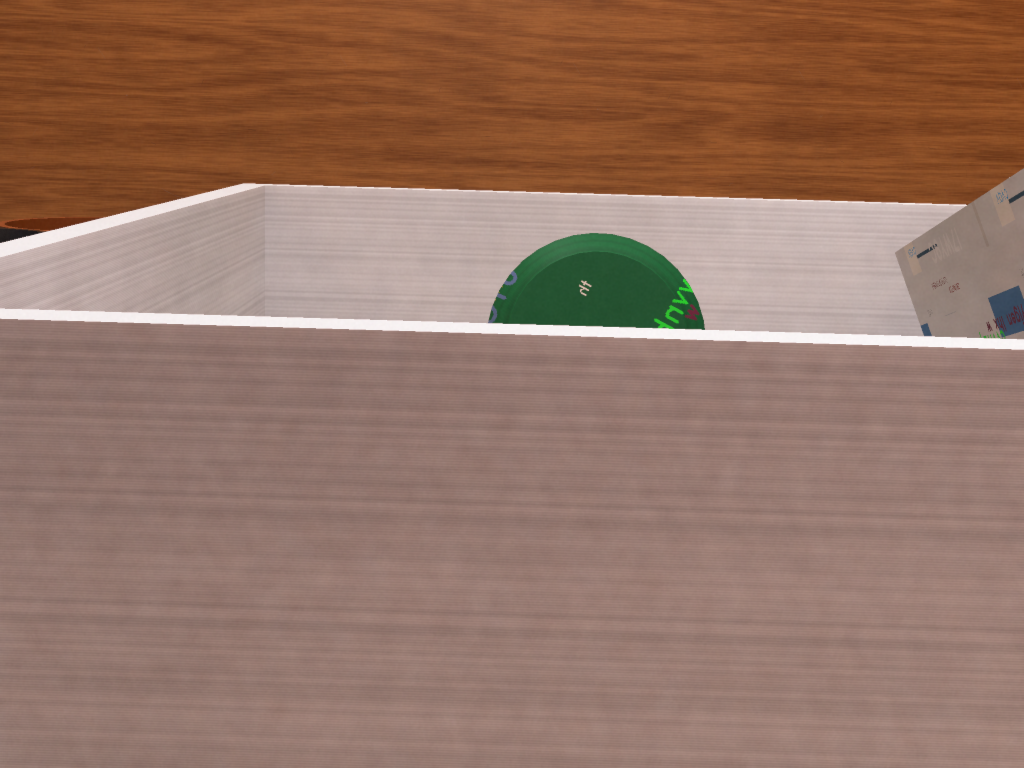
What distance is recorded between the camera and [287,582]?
0.224 meters

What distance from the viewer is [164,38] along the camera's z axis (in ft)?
3.047

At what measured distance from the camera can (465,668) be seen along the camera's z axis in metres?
0.226

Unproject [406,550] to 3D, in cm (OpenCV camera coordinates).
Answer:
(-1.6, 2.5, 22.3)

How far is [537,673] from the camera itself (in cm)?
22.6

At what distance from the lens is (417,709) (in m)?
0.227

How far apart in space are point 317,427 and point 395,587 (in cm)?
2.7

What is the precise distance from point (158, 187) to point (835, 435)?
78.8 cm

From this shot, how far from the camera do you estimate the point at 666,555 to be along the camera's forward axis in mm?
222

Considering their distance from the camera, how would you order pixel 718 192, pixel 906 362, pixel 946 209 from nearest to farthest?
pixel 906 362 < pixel 946 209 < pixel 718 192

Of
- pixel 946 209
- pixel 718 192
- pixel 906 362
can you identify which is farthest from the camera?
pixel 718 192

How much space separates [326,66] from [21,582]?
0.756 metres

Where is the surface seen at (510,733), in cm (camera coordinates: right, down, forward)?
(0.0, 5.4, 22.8)

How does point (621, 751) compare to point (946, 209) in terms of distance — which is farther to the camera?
point (946, 209)

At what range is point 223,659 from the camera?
0.742ft

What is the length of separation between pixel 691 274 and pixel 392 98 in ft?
1.319

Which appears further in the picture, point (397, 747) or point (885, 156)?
point (885, 156)

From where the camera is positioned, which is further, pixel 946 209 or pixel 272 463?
pixel 946 209

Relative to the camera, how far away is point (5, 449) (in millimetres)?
220

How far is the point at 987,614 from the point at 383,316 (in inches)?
16.16

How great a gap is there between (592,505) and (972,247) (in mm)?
290

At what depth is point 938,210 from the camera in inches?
23.57

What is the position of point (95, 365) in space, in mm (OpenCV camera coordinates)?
(-61, -3, 218)
